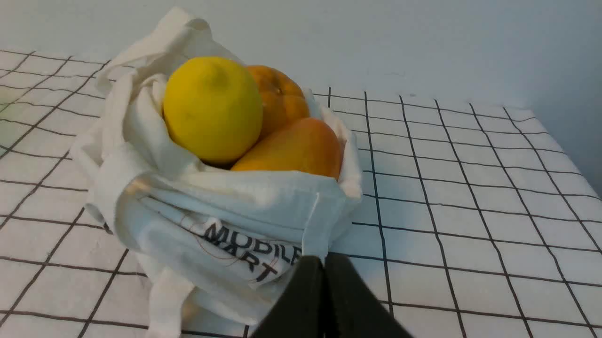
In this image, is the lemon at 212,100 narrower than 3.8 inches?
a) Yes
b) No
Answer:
a
